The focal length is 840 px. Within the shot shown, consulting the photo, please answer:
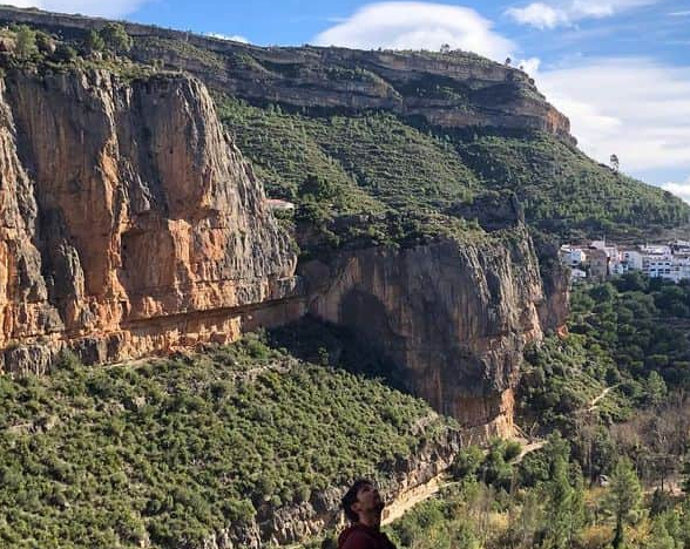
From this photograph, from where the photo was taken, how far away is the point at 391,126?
67.7 meters

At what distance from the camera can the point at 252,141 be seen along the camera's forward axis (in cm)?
5387

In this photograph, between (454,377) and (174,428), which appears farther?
(454,377)

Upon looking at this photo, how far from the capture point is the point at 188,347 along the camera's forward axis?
29.6 metres

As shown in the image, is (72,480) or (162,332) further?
(162,332)

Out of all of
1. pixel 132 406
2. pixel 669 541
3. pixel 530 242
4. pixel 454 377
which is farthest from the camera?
pixel 530 242

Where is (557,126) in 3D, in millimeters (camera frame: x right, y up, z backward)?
(20133, 13941, -79408)

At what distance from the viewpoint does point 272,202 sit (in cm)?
4082

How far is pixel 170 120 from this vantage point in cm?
2916

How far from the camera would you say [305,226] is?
37.9 meters

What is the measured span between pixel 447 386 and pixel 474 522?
9845mm

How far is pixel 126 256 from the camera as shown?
27.8 metres

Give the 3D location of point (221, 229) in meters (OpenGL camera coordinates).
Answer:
(-4.46, 1.61, -30.60)

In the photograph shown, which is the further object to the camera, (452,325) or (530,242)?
(530,242)

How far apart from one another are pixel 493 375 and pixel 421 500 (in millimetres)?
8664

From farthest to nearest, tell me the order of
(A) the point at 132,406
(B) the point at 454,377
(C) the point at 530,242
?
1. (C) the point at 530,242
2. (B) the point at 454,377
3. (A) the point at 132,406

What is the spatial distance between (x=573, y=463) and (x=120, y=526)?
21.0 metres

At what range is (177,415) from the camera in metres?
25.7

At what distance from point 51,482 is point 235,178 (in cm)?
1487

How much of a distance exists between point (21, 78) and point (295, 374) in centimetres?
1374

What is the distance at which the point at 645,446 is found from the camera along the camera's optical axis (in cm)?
3607

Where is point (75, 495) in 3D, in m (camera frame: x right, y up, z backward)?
(-6.73, -5.54, -20.83)

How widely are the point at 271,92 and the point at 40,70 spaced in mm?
40025
